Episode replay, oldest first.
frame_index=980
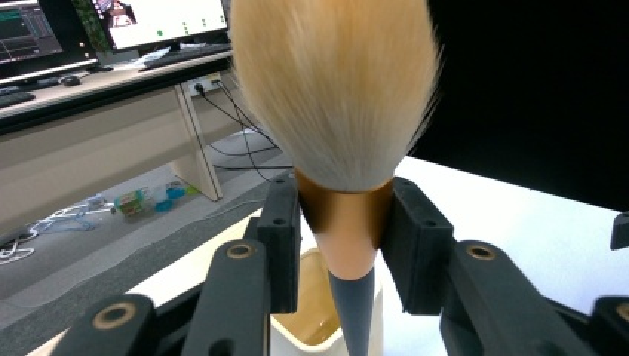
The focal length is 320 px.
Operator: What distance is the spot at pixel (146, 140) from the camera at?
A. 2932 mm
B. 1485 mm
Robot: B.
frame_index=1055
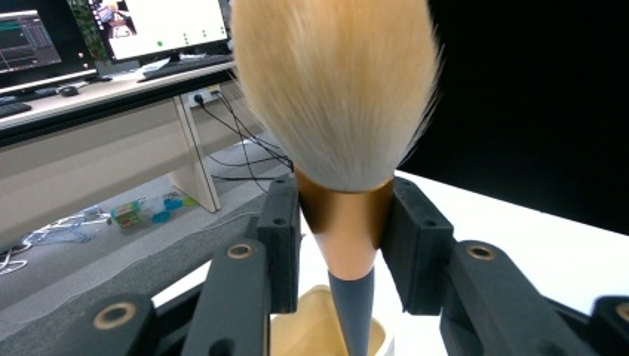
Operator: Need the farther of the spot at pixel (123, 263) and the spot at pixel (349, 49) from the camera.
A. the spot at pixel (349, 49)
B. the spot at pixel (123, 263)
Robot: B.
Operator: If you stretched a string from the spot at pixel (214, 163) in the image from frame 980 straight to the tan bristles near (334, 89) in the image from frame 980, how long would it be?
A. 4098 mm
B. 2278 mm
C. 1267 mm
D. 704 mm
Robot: B.
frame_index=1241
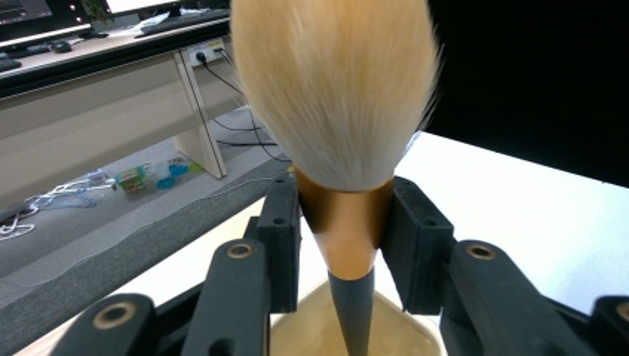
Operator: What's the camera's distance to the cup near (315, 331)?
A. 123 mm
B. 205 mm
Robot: B.
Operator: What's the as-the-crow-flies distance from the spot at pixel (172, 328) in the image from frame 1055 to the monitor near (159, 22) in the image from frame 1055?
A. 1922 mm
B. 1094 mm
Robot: A.
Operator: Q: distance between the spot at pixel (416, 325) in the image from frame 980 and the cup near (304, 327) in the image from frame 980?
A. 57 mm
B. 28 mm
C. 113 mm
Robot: C.
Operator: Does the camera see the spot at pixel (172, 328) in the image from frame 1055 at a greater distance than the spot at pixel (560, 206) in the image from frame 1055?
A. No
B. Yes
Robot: A.
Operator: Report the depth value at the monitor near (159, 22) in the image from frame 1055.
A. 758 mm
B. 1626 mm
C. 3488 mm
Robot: B.
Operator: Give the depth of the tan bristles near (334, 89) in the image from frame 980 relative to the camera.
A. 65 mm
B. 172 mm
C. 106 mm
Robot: A.
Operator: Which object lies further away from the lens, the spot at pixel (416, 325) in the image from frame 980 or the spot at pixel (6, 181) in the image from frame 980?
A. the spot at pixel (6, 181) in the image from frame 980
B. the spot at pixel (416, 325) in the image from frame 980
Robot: A.
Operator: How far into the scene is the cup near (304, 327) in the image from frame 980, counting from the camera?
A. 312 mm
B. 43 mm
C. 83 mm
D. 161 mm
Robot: A.
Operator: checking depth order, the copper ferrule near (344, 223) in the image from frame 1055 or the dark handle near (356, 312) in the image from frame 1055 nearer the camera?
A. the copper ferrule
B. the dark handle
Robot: A.
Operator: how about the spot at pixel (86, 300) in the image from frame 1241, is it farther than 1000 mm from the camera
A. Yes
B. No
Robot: A.
